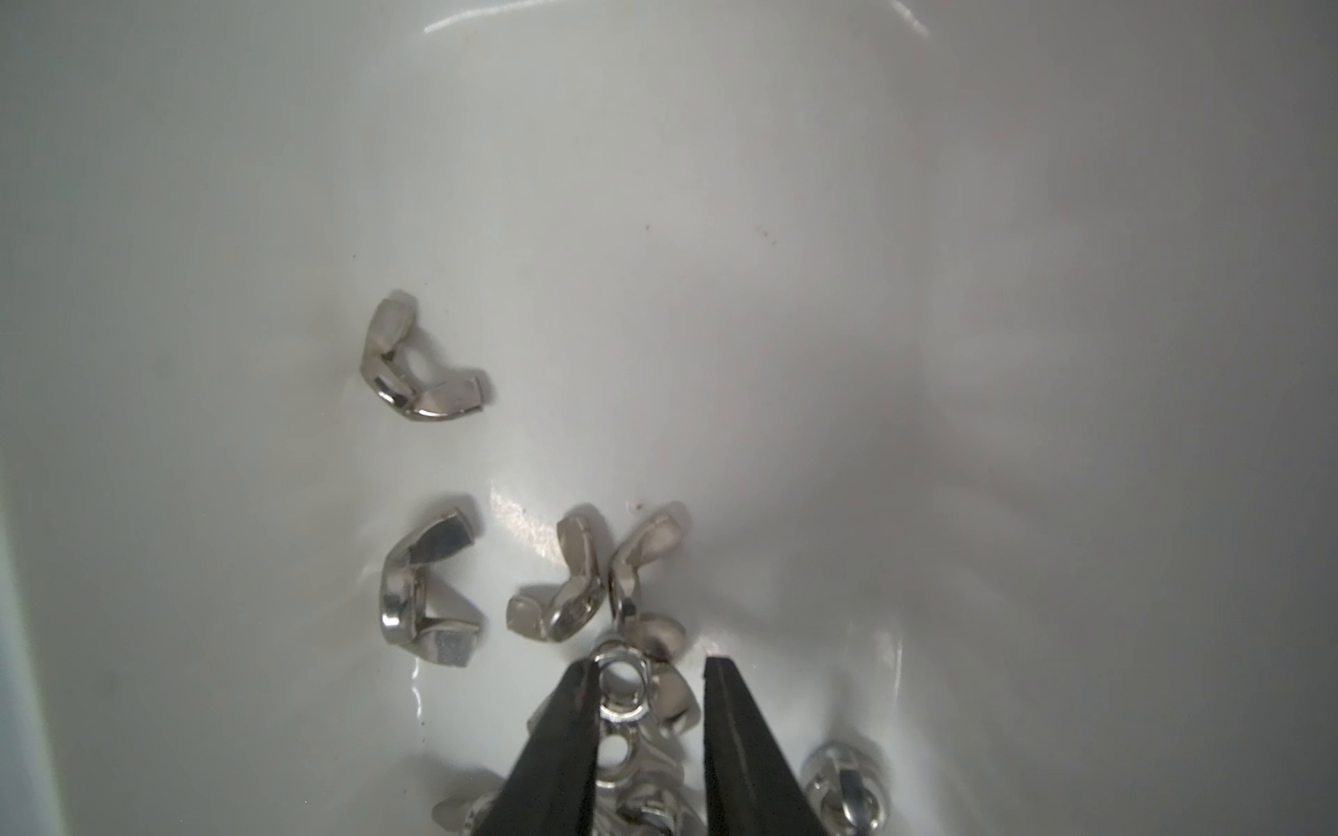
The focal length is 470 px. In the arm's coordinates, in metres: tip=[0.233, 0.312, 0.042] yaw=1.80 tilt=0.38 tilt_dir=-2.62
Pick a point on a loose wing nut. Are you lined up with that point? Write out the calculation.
Loose wing nut: at (389, 384)
Spot straight below the gripper: (669, 626)
Offset right in the picture ~ -0.069 m
Offset up in the picture ~ 0.056 m
Picture right, in the arm's axes = (cos(yaw), sin(yaw)) = (cos(1.80), sin(1.80)) = (-0.227, 0.974)
Picture up, in the arm's axes = (-sin(yaw), cos(yaw)) = (-0.974, -0.227)
Move = offset right * picture right + offset up * picture up = -0.069 * (-0.227, 0.974) + 0.056 * (-0.974, -0.227) = (-0.039, -0.080) m
Target = tip + move = (0.233, 0.312) + (-0.039, -0.080) = (0.194, 0.232) m
Length of the move = sqrt((-0.039)**2 + (-0.080)**2) = 0.089 m
Lined up (within 0.02 m)? 0.089 >= 0.02, so no
